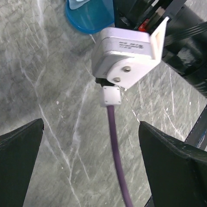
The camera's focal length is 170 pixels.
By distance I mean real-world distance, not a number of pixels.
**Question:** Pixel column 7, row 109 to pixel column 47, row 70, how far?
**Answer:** 66 mm.

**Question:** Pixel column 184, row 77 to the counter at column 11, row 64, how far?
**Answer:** 201 mm.

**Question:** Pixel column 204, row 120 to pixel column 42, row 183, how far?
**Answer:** 487 mm.

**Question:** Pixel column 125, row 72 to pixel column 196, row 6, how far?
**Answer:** 410 mm.

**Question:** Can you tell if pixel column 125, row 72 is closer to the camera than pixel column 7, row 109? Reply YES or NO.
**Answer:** YES.

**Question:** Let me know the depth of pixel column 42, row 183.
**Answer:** 224 mm.

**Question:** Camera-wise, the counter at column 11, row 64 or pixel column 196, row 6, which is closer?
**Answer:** The counter at column 11, row 64.

